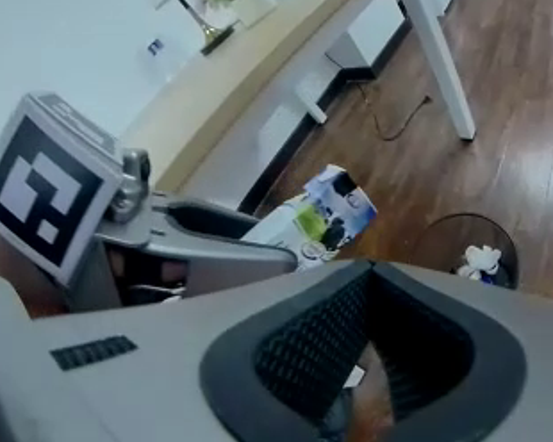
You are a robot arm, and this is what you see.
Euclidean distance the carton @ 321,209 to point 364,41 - 1452 mm.
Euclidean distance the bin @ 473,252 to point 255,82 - 651 mm.
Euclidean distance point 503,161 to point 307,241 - 860 mm.
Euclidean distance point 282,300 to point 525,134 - 1019 mm.
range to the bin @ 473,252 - 587 mm.
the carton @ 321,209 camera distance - 209 mm.
